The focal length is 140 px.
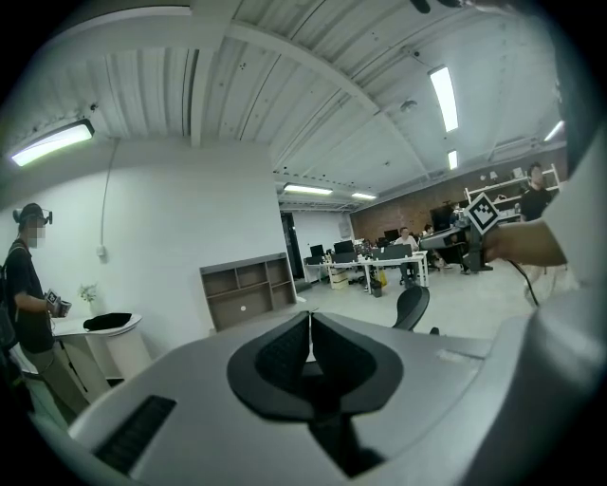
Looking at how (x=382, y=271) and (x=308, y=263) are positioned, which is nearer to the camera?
(x=382, y=271)

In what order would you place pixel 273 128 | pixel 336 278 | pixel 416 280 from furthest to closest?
pixel 336 278, pixel 416 280, pixel 273 128

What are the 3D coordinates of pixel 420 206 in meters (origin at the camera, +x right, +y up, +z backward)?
(3.809, 1.200, -3.873)

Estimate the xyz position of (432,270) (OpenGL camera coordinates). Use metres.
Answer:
(3.598, -0.761, -3.224)

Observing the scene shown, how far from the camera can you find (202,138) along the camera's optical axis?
1337 mm

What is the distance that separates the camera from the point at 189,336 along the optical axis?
1.04 m

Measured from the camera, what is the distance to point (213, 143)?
4.661 feet

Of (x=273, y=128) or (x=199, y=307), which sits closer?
(x=199, y=307)

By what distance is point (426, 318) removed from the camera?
152.8cm

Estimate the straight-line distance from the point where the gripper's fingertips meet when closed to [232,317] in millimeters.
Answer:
1564

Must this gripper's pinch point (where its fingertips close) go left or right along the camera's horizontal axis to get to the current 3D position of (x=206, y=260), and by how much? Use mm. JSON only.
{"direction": "left", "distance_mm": 986}

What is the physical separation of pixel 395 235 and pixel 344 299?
311.6 cm

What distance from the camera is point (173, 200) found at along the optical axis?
44.54 inches

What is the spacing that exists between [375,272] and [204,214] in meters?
3.81

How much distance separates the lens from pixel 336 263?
12.175 feet

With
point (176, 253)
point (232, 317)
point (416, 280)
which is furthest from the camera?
point (416, 280)

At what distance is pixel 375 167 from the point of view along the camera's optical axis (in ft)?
10.10

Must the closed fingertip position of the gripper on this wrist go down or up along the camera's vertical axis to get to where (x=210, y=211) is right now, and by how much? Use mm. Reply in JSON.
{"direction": "up", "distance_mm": 392}

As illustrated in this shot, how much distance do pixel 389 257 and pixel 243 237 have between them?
2.59 m

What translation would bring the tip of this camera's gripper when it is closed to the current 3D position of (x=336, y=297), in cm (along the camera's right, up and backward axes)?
(77.3, -127.8, -322.0)

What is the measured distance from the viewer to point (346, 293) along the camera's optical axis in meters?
3.41

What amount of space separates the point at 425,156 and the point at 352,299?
12.574 ft

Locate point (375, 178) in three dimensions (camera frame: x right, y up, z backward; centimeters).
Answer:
(205.8, 186.6, -372.2)

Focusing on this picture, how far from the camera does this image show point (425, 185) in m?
3.61

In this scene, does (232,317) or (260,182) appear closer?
(232,317)

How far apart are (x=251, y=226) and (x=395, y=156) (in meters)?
3.30

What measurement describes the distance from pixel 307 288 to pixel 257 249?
10.951ft
